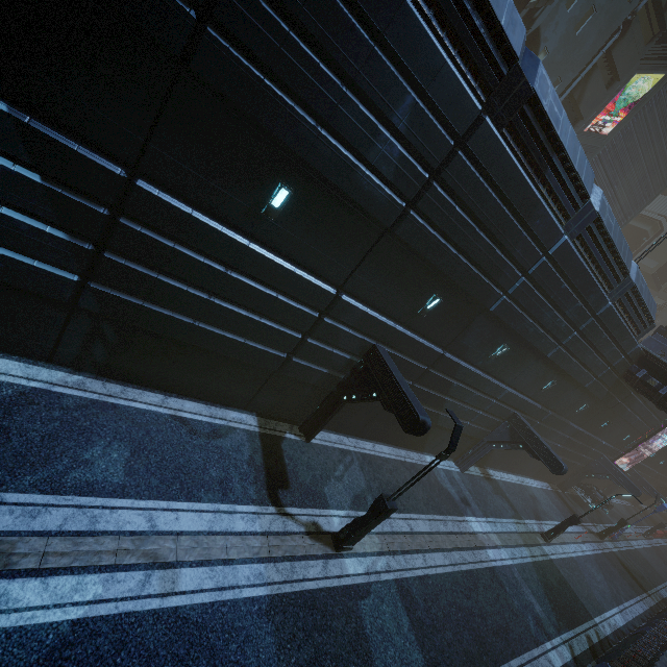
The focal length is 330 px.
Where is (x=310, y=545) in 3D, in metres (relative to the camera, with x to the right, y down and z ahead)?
(-0.71, 6.39, 10.05)

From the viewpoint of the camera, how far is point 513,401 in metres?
18.4

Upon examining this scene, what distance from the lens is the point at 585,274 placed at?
531 inches

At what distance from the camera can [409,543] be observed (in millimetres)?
12820

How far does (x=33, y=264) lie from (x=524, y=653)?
1976 centimetres

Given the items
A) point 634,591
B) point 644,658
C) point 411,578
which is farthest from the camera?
point 634,591

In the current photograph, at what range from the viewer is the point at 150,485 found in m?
8.50

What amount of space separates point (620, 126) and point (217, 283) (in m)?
29.3

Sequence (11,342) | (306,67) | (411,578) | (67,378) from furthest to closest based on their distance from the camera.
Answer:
1. (411,578)
2. (67,378)
3. (11,342)
4. (306,67)

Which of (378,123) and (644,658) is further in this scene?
(644,658)

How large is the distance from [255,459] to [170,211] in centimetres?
801

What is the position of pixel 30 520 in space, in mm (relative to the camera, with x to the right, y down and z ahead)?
(-5979, 3694, 6586)

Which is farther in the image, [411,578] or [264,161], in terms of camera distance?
[411,578]

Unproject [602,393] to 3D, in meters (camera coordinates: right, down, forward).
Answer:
(17.25, 3.84, 21.36)

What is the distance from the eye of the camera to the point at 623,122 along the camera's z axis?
22.6 m

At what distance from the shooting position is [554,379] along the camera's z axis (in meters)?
18.7

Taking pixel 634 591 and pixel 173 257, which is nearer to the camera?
pixel 173 257

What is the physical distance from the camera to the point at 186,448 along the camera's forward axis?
9906 mm

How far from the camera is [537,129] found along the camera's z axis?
956 centimetres

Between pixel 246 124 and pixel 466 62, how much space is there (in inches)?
219

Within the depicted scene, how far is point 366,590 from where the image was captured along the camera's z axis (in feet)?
33.2

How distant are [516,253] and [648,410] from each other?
2503cm

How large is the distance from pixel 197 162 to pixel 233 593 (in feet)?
32.6
